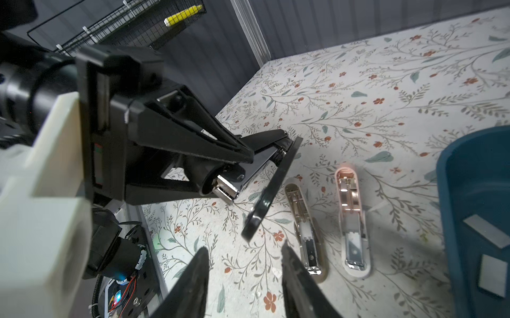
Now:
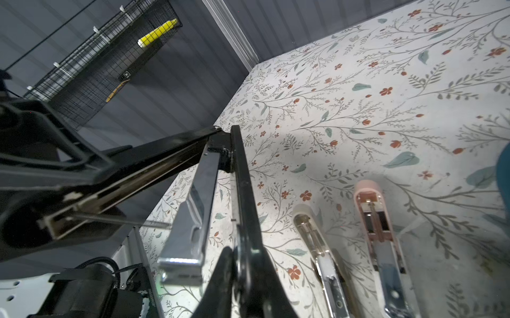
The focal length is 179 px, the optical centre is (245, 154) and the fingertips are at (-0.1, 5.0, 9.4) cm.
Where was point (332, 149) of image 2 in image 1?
[325, 143]
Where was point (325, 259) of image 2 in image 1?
[305, 224]
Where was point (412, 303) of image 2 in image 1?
[366, 258]
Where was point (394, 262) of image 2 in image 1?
[358, 229]
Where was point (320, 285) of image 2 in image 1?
[299, 243]
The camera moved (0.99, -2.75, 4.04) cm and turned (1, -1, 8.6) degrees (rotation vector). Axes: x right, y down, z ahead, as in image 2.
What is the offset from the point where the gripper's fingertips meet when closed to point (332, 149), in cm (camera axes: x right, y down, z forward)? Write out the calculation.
In image 1: (325, 143)
Lens distortion: small
Corrected for the turn = (325, 143) rotated by (-1, 1, -8.6) degrees = (326, 134)
Parallax in y = 134 - 149 = -15 px
Pixels from centre = 134 - 154 = -20 px
Depth = (focal length * move down - pixels from centre * move ahead) / parallax = (179 * (-2.75) - (-20) * 4.04) / (-15) = (-492.25 - (-80.8)) / (-15) = -411.45 / (-15) = 27.4 cm
Right of the camera = (x - centre x) * depth / focal length = (332 - 245) * 27.4 / 179 = 13.3 cm
Down from the camera = (y - centre y) * depth / focal length = (149 - 154) * 27.4 / 179 = -0.8 cm
From the fingertips = (right, down, depth) - fingertips = (13.3, -0.8, 27.4) - (-0.1, 5.0, 9.4) = (13.4, -5.8, 18.0) cm
Would the fingertips close on that exact spot? no
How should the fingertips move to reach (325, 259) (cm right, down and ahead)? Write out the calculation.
In image 1: (305, 224)
Lens distortion: small
Corrected for the turn = (305, 224) rotated by (-1, 1, -8.6) degrees = (319, 218)
Parallax in y = 218 - 259 = -41 px
Pixels from centre = 218 - 154 = 64 px
Depth = (focal length * move down - pixels from centre * move ahead) / parallax = (179 * (-2.75) - 64 * 4.04) / (-41) = (-492.25 - 258.56) / (-41) = -750.81 / (-41) = 18.3 cm
Right of the camera ≈ 8.2 cm
Down from the camera ≈ 10.1 cm
From the fingertips = (right, down, depth) - fingertips = (8.2, 10.1, 18.3) - (-0.1, 5.0, 9.4) = (8.3, 5.1, 8.9) cm
Would the fingertips close on that exact spot? no
